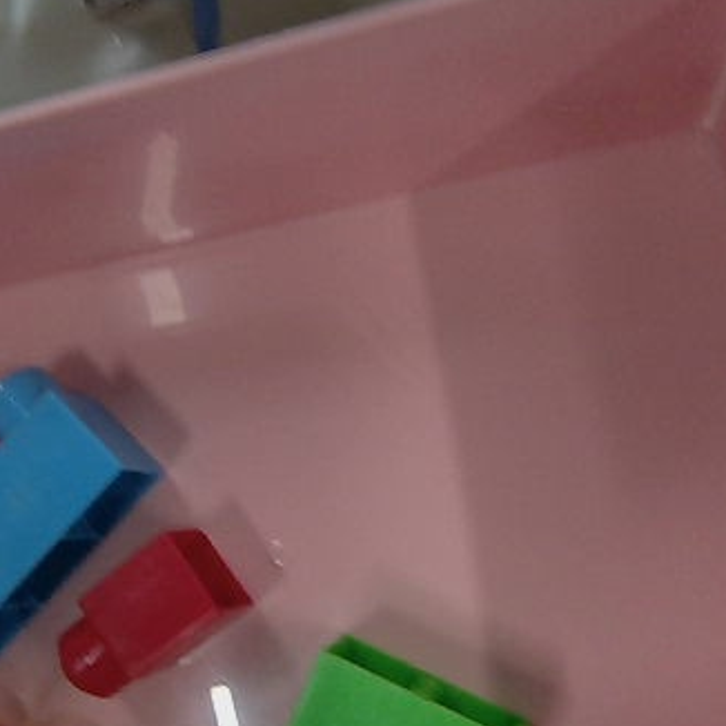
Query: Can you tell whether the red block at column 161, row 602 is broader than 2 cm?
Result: Yes
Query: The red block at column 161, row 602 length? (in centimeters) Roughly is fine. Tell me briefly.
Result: It comes to about 6 cm.
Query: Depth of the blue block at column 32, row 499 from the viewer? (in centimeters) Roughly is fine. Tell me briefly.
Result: It's 32 cm away.
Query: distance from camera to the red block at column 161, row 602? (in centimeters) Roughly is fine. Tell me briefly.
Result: About 32 cm from the camera.
